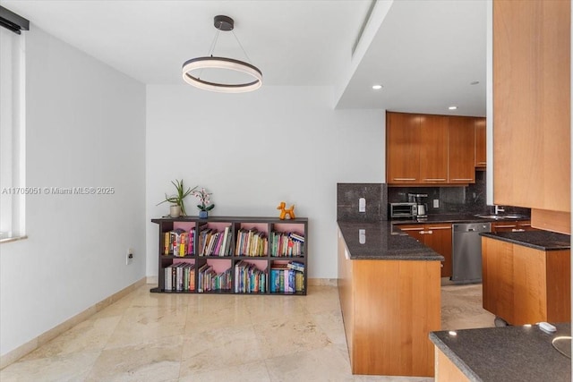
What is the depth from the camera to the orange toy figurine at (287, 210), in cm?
372.1
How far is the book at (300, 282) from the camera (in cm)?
365.4
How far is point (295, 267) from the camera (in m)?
3.693
